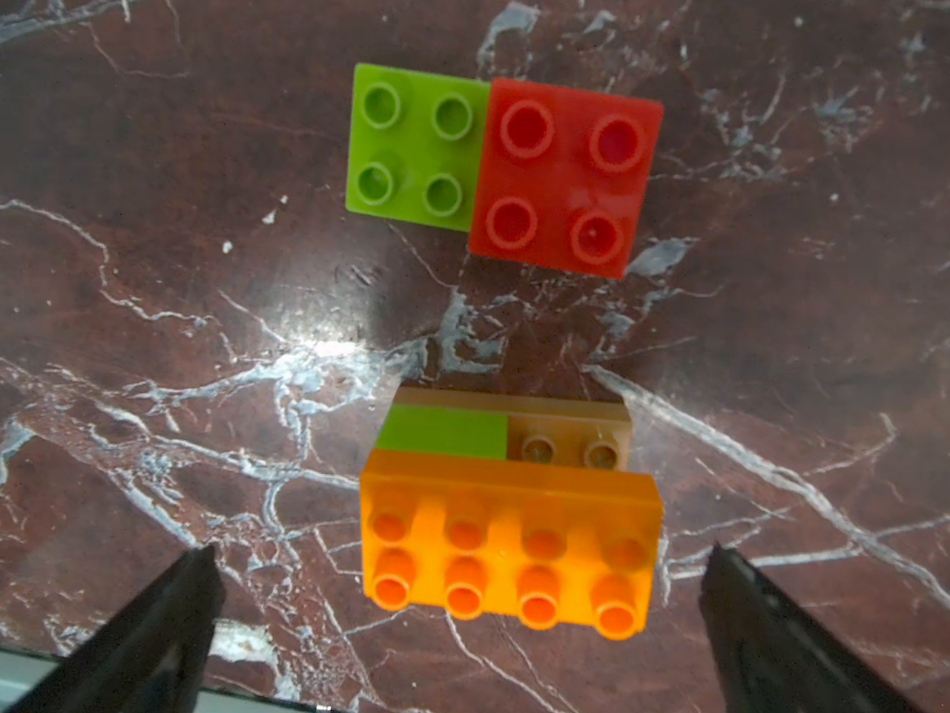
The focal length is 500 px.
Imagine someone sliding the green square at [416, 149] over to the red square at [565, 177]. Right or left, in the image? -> Right.
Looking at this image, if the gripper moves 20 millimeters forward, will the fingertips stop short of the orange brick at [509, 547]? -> Nope.
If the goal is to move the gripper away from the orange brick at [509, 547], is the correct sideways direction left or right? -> Left.
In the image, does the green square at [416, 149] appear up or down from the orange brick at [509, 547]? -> Up.
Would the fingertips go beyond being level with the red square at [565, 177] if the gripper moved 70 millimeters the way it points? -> Yep.
